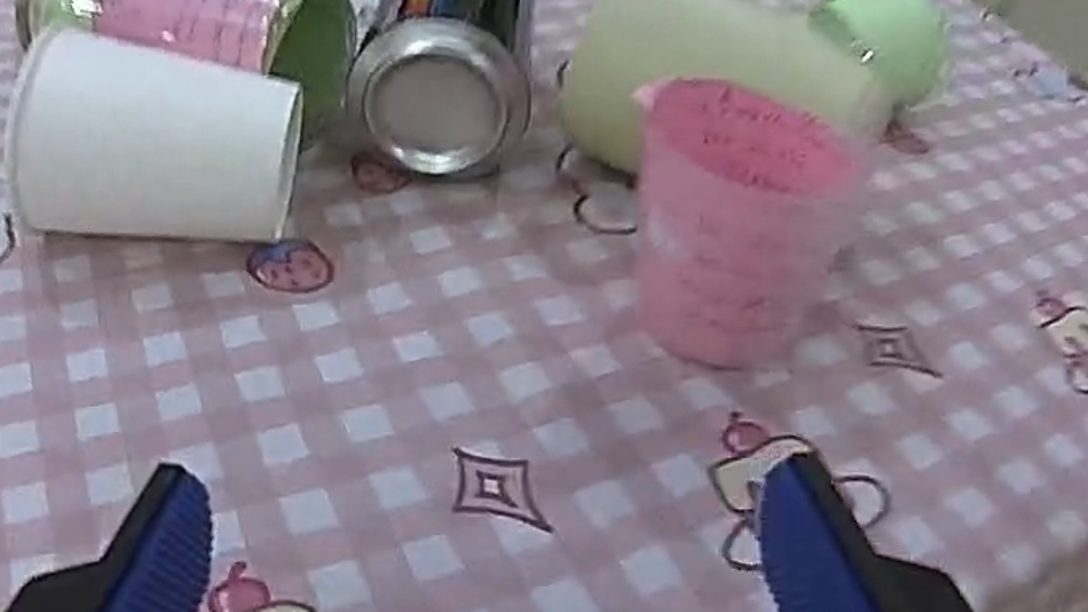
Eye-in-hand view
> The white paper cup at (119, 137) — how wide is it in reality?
5.9 centimeters
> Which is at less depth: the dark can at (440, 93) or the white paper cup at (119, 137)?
The white paper cup
